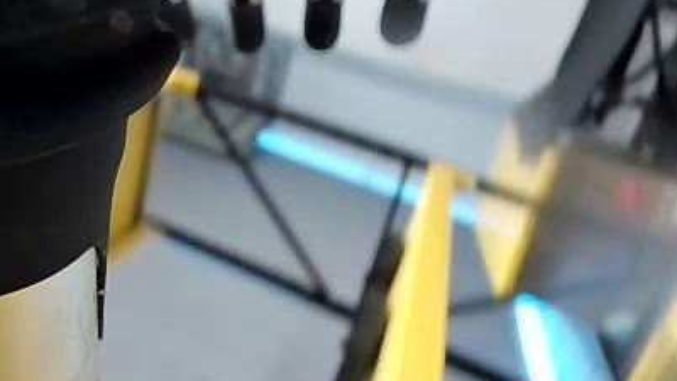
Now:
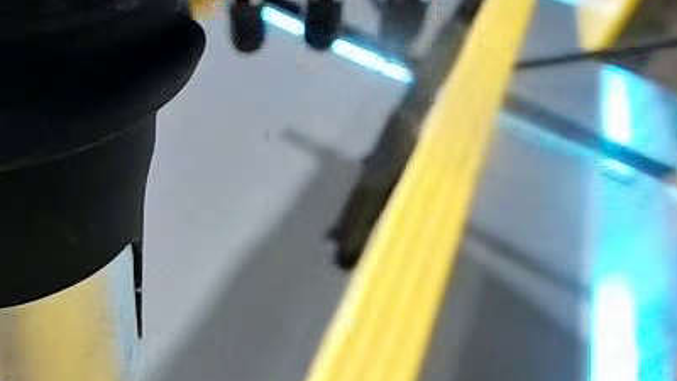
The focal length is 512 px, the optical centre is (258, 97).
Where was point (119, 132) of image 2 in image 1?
on the gripper
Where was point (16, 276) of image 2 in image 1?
on the gripper
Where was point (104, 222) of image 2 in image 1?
on the gripper
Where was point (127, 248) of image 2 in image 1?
on the gripper
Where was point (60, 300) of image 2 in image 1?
on the gripper
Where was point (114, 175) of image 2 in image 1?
on the gripper
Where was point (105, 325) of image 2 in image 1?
on the gripper
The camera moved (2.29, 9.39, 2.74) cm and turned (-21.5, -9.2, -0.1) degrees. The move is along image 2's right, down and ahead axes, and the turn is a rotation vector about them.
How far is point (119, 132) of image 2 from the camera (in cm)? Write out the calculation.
In image 1: it moves with the camera, so can't triangulate
Depth ≈ 6.8 cm
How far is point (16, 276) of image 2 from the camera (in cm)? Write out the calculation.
In image 1: it moves with the camera, so can't triangulate
Depth ≈ 7.5 cm
